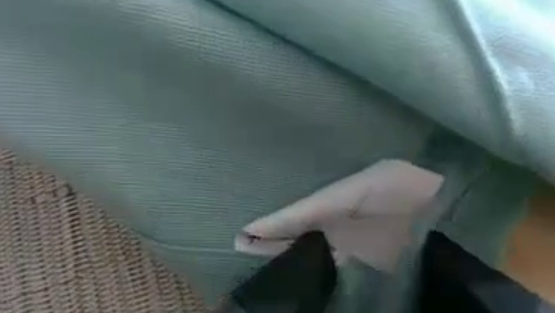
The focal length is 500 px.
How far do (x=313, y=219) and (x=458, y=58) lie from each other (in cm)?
4.1

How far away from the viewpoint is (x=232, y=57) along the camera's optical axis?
95mm

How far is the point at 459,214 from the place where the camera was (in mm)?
97

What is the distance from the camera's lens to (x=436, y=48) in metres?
0.090

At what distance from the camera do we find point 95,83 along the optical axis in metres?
0.100

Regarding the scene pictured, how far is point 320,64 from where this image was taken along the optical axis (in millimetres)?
97

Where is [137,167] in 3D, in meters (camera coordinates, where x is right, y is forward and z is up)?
(-0.026, 0.098, -0.002)

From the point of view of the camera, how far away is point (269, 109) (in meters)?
0.097

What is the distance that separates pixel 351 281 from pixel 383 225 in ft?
0.042

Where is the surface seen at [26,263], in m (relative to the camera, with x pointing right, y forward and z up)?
(-0.049, 0.103, -0.021)

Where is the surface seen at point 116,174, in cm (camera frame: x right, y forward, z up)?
(-3.0, 9.8, -0.4)

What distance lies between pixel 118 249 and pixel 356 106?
55 millimetres

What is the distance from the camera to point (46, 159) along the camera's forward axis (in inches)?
3.93

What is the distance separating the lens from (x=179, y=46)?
0.095 m

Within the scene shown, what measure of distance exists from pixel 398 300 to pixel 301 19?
57 millimetres

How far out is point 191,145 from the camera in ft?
0.327

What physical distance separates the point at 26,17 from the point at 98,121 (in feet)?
0.076

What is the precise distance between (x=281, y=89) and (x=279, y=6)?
15mm
